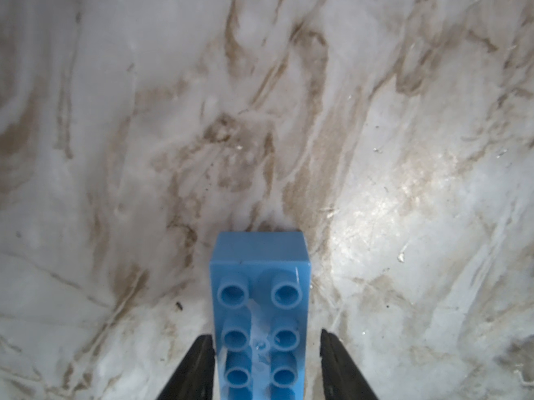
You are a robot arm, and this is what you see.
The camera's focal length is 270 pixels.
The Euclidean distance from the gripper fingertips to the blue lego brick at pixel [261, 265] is 0.03 m.
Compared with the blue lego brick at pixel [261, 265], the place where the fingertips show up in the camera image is lower.
